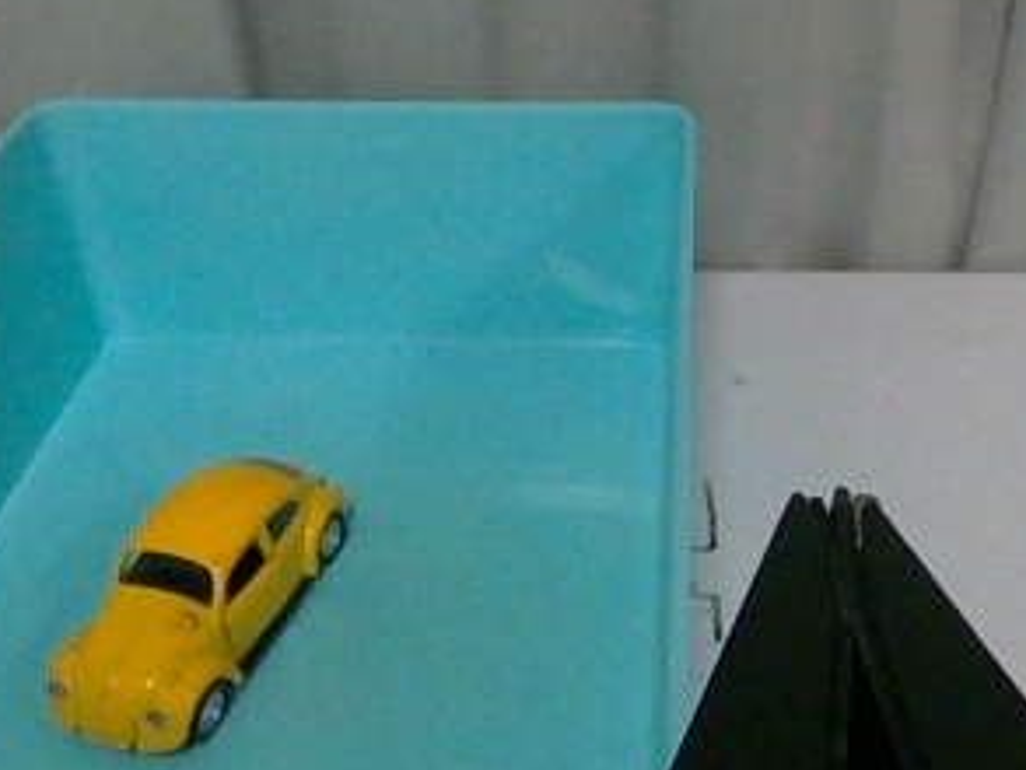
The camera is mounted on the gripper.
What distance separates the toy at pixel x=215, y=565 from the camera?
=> Approximately 39.2 centimetres.
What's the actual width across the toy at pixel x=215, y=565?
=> Approximately 4.8 centimetres.
